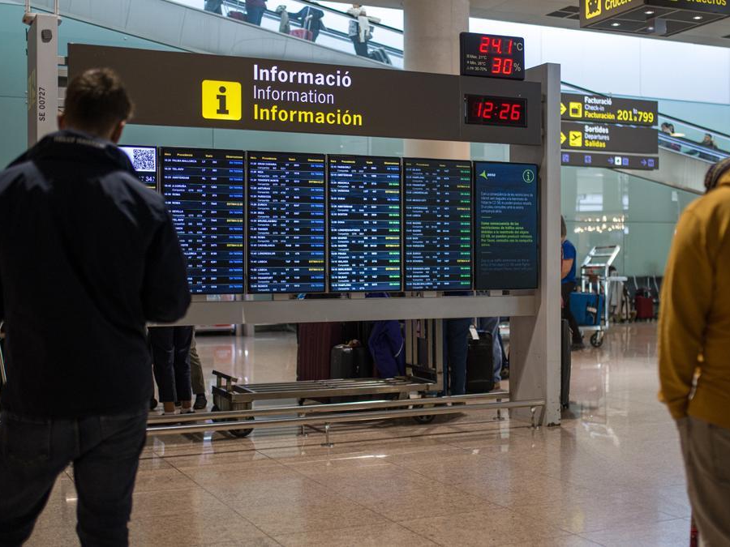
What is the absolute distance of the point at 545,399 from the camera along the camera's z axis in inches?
286

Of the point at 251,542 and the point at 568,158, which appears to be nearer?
the point at 251,542

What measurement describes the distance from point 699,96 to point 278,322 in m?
17.3

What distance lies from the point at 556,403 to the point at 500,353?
2545 mm

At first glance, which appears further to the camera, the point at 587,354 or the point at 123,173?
the point at 587,354

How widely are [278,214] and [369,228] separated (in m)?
0.70

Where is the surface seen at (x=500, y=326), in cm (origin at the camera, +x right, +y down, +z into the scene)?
(236, 91, 1619)

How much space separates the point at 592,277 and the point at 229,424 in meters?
11.0

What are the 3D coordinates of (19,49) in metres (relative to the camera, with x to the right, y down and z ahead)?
(-5.87, -3.81, 16.10)

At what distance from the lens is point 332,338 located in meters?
8.49

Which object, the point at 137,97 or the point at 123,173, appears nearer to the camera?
the point at 123,173

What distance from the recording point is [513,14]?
15926mm

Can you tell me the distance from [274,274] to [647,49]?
53.7ft

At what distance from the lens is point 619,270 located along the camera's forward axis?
2046 cm

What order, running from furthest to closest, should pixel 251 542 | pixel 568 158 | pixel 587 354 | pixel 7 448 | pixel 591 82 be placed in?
pixel 591 82
pixel 568 158
pixel 587 354
pixel 251 542
pixel 7 448

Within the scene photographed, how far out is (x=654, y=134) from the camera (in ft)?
54.6

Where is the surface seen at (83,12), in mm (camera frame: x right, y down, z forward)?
(-4705, -4376, 15852)

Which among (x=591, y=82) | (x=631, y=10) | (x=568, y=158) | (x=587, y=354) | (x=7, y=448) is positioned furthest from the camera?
(x=591, y=82)

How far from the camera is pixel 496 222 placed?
7.22 m

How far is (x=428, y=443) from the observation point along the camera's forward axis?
665cm

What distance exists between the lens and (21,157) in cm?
262

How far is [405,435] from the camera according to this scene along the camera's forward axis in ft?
22.9

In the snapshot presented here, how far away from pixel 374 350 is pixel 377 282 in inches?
54.3
